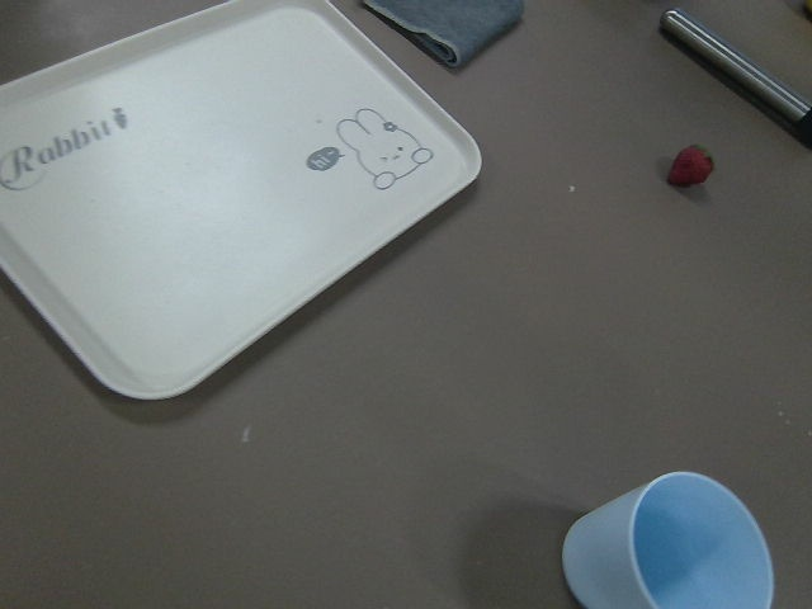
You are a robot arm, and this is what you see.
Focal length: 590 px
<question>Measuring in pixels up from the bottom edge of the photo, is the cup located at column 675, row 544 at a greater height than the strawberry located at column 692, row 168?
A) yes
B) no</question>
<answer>B)</answer>
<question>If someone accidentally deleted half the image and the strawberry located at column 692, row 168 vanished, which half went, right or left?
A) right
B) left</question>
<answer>A)</answer>
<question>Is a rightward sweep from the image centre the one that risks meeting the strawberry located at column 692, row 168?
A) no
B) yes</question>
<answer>B)</answer>
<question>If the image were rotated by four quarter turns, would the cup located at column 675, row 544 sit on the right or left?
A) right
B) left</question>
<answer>A)</answer>
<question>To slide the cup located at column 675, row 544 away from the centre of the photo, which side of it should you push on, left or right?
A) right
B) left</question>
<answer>B)</answer>
